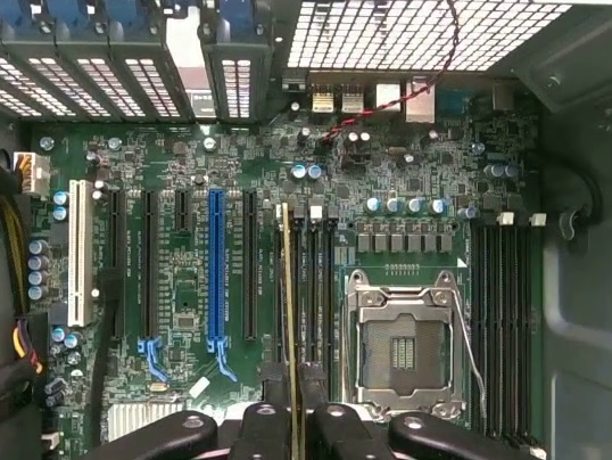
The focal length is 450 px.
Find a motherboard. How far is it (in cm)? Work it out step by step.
Position in the image: (183, 301)
Edges: (29, 289), (538, 261)
Apparent span = √((538 − 29)² + (289 − 261)²) = 510 px
Real span ≈ 32.0 cm
Depth = focal length × real span / apparent span = 450 × 32.0 / 510 = 28.2 cm
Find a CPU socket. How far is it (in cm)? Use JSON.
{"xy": [402, 345], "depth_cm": 28.0}
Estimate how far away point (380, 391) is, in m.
0.278
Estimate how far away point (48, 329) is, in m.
0.274
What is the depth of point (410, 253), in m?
0.284
